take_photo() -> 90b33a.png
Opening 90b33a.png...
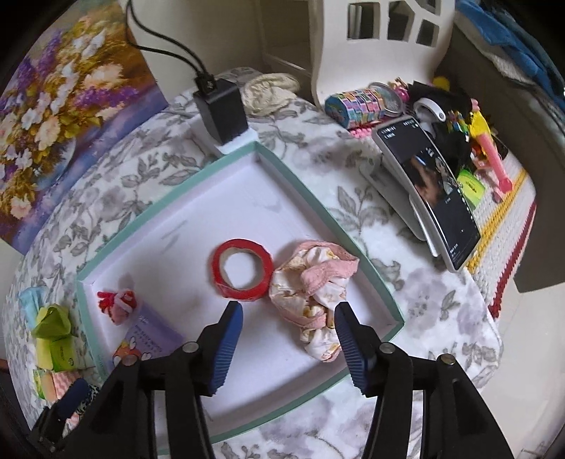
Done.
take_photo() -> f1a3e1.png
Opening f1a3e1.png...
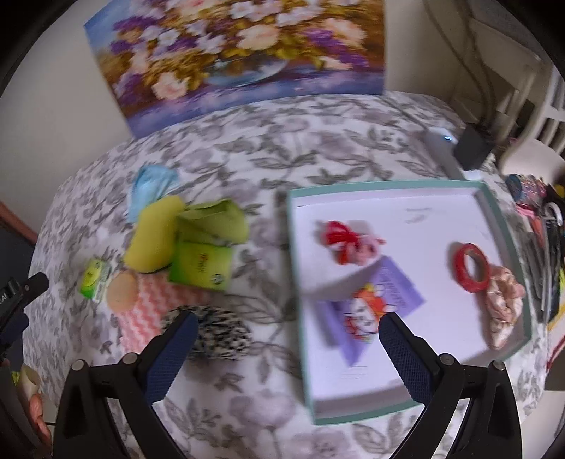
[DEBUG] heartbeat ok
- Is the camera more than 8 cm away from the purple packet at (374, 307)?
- Yes.
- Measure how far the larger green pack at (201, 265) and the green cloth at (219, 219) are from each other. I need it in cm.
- 5.6 cm.
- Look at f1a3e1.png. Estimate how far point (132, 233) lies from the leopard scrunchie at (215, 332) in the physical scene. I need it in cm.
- 22.4 cm.
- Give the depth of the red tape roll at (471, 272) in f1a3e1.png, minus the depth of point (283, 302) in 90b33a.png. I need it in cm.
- 3.0 cm.
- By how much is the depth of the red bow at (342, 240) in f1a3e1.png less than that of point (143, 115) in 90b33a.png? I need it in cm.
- 9.2 cm.
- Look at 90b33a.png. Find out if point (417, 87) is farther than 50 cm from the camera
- No.
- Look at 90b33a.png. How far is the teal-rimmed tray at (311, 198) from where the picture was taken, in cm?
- 19.0 cm.
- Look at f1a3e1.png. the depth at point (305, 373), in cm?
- 15.7 cm.
